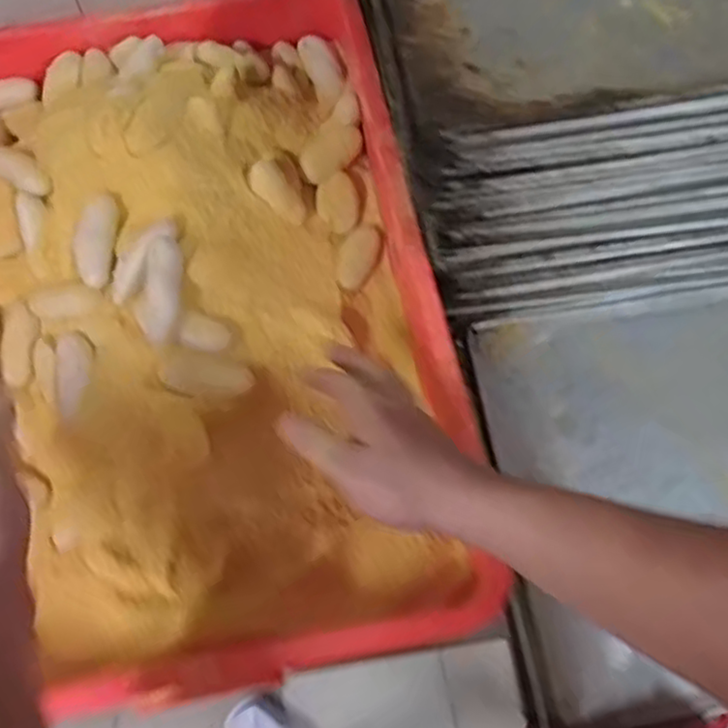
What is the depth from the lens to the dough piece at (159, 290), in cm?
54.4
